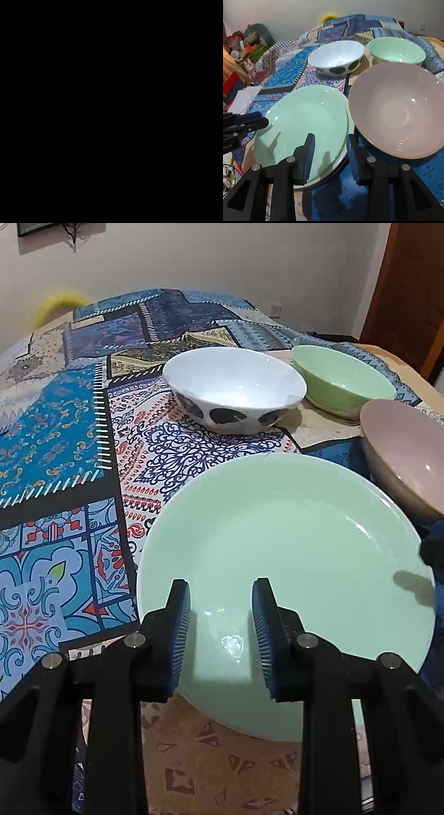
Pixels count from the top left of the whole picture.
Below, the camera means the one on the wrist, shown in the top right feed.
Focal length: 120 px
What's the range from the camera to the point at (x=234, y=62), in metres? 1.159 m
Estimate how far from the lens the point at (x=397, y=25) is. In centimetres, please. 45.1 cm
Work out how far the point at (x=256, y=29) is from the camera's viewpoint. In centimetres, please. 110.0 cm
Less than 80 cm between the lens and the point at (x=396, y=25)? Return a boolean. True
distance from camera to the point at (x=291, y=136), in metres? 0.193 m
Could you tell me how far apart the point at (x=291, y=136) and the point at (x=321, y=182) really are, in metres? 0.096 m
